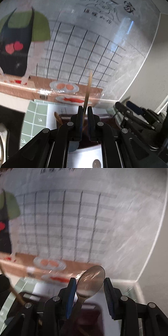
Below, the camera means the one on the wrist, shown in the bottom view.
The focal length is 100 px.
nearest pick (the spot at x=30, y=244, the metal spoon at pixel x=92, y=279) ... metal spoon at pixel x=92, y=279
depth to the spot at x=23, y=228 (inches) ... 9.7
front-most of the spot at x=144, y=260, the spot at x=35, y=215 ... spot at x=35, y=215
the spot at x=97, y=219 depth value (inches) ... 8.7
dist the metal spoon at pixel x=92, y=279 to the spot at x=30, y=244 (inches) ... 9.5
distance from camera to the spot at x=118, y=224 (inches) ... 8.6
the spot at x=158, y=277 observed depth (inches) ... 7.6
